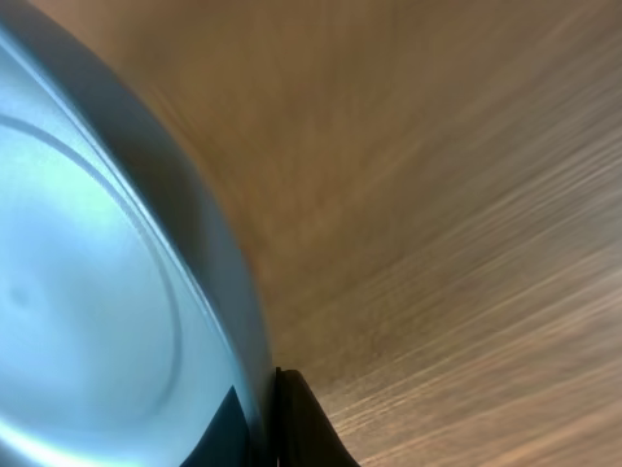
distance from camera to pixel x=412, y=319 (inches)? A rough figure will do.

7 in

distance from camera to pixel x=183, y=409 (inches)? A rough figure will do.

5 in

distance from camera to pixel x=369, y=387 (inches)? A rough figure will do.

7 in

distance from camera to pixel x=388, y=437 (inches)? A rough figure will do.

7 in

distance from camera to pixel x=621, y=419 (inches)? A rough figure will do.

7 in

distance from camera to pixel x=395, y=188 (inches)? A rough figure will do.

7 in

